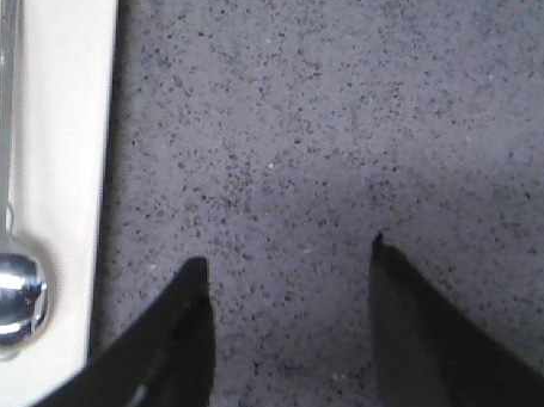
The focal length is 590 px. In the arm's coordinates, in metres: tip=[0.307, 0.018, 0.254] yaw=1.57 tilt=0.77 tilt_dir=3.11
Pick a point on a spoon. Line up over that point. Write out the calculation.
Spoon: at (1, 285)
Going straight down, the gripper lands at: (287, 345)
Offset right in the image ≈ -0.116 m
Offset up in the image ≈ 0.024 m
Image right, in the arm's axes = (cos(yaw), sin(yaw)) = (cos(1.57), sin(1.57)) = (0.001, 1.000)
Image up, in the arm's axes = (-sin(yaw), cos(yaw)) = (-1.000, 0.001)
Move = offset right × image right + offset up × image up = -0.116 × (0.001, 1.000) + 0.024 × (-1.000, 0.001) = (-0.024, -0.116) m
Target = tip + move = (0.307, 0.018) + (-0.024, -0.116) = (0.283, -0.098) m
Length of the move = √((-0.024)² + (-0.116)²) = 0.118 m
Lined up to begin with (within 0.02 m)? 0.118 ≥ 0.02, so no
